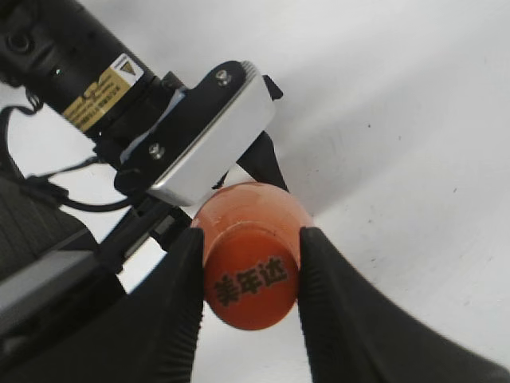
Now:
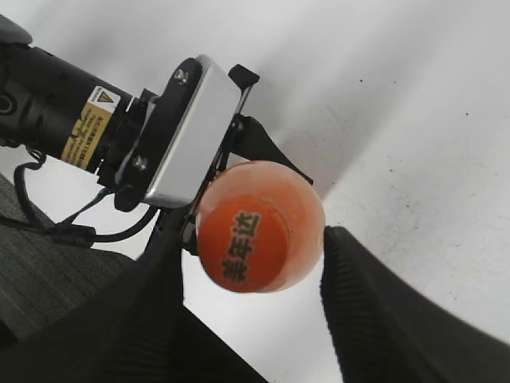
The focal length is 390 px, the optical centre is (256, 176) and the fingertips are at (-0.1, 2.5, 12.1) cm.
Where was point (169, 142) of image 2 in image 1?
[192, 140]
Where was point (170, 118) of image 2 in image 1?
[200, 115]
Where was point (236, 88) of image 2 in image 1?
[272, 106]
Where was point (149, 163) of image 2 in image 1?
[165, 154]
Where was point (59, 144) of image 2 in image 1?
[65, 99]
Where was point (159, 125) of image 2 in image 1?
[187, 119]
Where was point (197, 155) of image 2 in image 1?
[215, 162]
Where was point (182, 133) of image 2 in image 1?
[209, 135]
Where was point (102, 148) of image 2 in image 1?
[109, 118]
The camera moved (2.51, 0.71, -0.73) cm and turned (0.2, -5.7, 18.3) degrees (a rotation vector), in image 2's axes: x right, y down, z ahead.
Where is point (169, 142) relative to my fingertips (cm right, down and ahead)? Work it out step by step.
Same point in image 1: (192, 140)
Lens distortion: small
Without the rotation = (192, 140) rotated by (-0.2, 5.7, -18.3) degrees = (223, 157)
Parallax in x = 223 - 169 = 54 px
Pixels from centre = 223 - 256 = -33 px
Depth = (focal length * move right - pixels from centre * move ahead) / parallax = (390 * 2.51 - (-33) * (-0.73)) / 54 = (978.9 - 24.09) / 54 = 954.81 / 54 = 17.7 cm
Right of the camera = (x - centre x) * depth / focal length = (169 - 256) * 17.7 / 390 = -3.9 cm
Down from the camera = (y - centre y) * depth / focal length = (142 - 176) * 17.7 / 390 = -1.5 cm
From the fingertips = (right, down, depth) - fingertips = (-3.9, -1.5, 17.7) - (-0.1, 2.5, 12.1) = (-3.8, -4.0, 5.6) cm
Between the fingers? no
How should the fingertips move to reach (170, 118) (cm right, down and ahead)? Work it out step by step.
Same point in image 1: (200, 115)
Lens distortion: small
Without the rotation = (200, 115) rotated by (-0.2, 5.7, -18.3) degrees = (223, 131)
Parallax in x = 223 - 170 = 53 px
Pixels from centre = 223 - 256 = -33 px
Depth = (focal length * move right - pixels from centre * move ahead) / parallax = (390 * 2.51 - (-33) * (-0.73)) / 53 = (978.9 - 24.09) / 53 = 954.81 / 53 = 18.0 cm
Right of the camera = (x - centre x) * depth / focal length = (170 - 256) * 18.0 / 390 = -4.0 cm
Down from the camera = (y - centre y) * depth / focal length = (118 - 176) * 18.0 / 390 = -2.7 cm
From the fingertips = (right, down, depth) - fingertips = (-4.0, -2.7, 18.0) - (-0.1, 2.5, 12.1) = (-3.9, -5.2, 5.9) cm
Between the fingers? no
